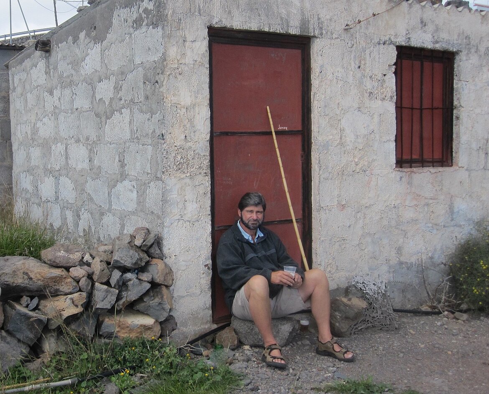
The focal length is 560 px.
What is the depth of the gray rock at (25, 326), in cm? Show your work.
Endpoints: (3, 305), (44, 327)
Actual size: about 30.5 cm
Size in the image = sqrt((44 - 3)^2 + (327 - 305)^2) = 47 px
Distance from the camera = focal length * actual size / size in the image = 560 * 30.5 / 47 = 363.4 cm
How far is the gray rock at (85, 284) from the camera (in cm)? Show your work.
Endpoints: (85, 276), (85, 292)
Actual size: about 11.0 cm
Size in the image = 292 - 276 = 16 px
Distance from the camera = focal length * actual size / size in the image = 560 * 11.0 / 16 = 385.0 cm
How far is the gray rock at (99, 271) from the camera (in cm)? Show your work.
Endpoints: (99, 257), (99, 283)
Actual size: about 18.0 cm
Size in the image = 283 - 257 = 26 px
Distance from the camera = focal length * actual size / size in the image = 560 * 18.0 / 26 = 387.7 cm
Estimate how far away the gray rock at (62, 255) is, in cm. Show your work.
Endpoints: (40, 253), (81, 259)
Actual size: about 29.9 cm
Size in the image = sqrt((81 - 40)^2 + (259 - 253)^2) = 41 px
Distance from the camera = focal length * actual size / size in the image = 560 * 29.9 / 41 = 408.4 cm
